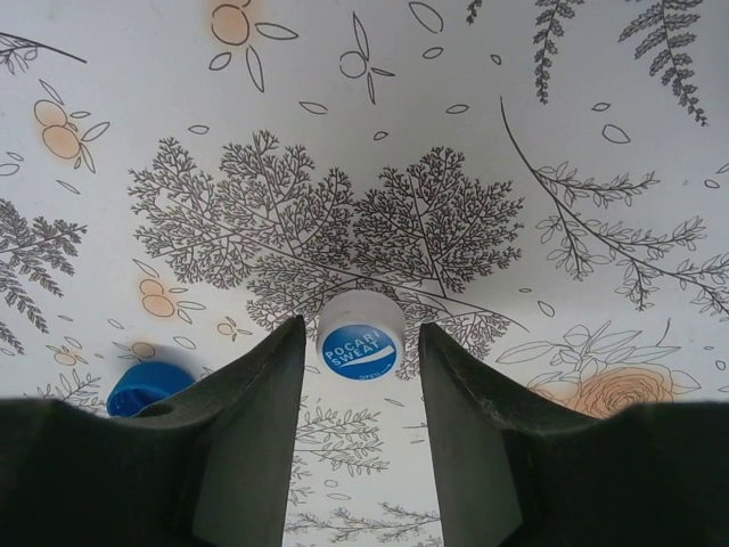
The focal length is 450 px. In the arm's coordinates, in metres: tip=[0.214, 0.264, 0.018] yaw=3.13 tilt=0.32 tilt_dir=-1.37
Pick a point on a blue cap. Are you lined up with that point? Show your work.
Blue cap: pixel (148, 388)
Spot straight below the gripper: (361, 329)
Offset right in the image ≈ -0.077 m
Offset up in the image ≈ -0.027 m
Image right, in the arm's axes = (cos(yaw), sin(yaw)) = (cos(3.13), sin(3.13)) = (-1.000, 0.012)
Image up, in the arm's axes = (-sin(yaw), cos(yaw)) = (-0.012, -1.000)
Move = offset right × image right + offset up × image up = -0.077 × (-1.000, 0.012) + (-0.027) × (-0.012, -1.000) = (0.077, 0.026) m
New position = tip + move = (0.214, 0.264) + (0.077, 0.026) = (0.291, 0.290) m
Length of the move = √(0.077² + 0.026²) = 0.081 m
Lined up (within 0.02 m)? 0.081 ≥ 0.02, so no
